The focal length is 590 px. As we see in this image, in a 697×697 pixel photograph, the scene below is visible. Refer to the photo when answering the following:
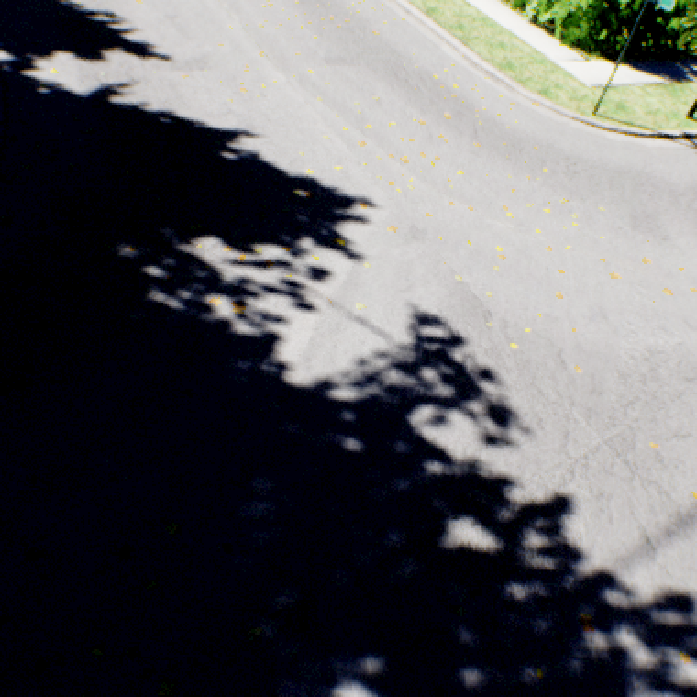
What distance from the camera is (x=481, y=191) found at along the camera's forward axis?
8.31m

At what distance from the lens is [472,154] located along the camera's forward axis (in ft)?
29.5

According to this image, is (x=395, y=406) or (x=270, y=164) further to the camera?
(x=270, y=164)

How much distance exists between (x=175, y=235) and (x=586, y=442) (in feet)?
16.0

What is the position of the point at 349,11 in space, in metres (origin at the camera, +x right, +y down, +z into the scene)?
(0.05, -7.39, 12.33)

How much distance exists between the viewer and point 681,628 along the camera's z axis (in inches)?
180

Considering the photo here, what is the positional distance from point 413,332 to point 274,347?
1484mm

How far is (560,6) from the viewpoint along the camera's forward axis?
1296 centimetres

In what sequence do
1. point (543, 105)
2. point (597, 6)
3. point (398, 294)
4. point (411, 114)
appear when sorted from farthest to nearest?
point (597, 6), point (543, 105), point (411, 114), point (398, 294)

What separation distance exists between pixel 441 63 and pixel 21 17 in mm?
7360

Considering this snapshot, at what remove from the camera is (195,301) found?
19.8ft

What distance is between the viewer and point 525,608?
452cm

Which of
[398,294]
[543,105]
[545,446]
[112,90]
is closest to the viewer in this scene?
[545,446]

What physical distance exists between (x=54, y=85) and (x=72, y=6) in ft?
9.47

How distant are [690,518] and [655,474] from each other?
0.47 meters

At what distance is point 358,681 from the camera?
4064 millimetres

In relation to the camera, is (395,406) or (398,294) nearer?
(395,406)

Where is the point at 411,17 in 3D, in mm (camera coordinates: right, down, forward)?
(1487, -7647, 12854)

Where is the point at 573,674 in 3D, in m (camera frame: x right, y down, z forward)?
(1.62, 2.30, 4.26)

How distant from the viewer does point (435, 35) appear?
12.3 metres

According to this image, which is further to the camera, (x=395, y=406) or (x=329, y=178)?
(x=329, y=178)

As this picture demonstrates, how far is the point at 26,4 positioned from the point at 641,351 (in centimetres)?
1098

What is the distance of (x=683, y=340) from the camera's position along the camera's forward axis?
6.85m
